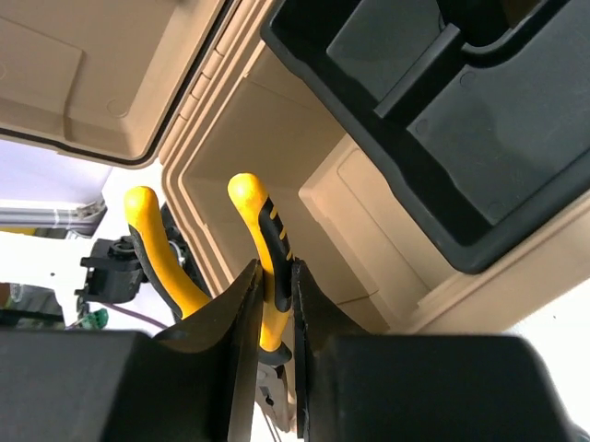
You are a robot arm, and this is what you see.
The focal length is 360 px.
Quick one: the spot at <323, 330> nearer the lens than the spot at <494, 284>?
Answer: yes
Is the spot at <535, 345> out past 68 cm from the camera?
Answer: no
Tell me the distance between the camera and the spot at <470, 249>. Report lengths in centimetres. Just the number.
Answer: 14.5
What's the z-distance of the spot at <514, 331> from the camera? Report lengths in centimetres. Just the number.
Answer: 28.8
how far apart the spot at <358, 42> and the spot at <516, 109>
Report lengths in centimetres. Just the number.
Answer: 11.4
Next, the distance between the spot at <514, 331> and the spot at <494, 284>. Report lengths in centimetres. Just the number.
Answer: 18.3
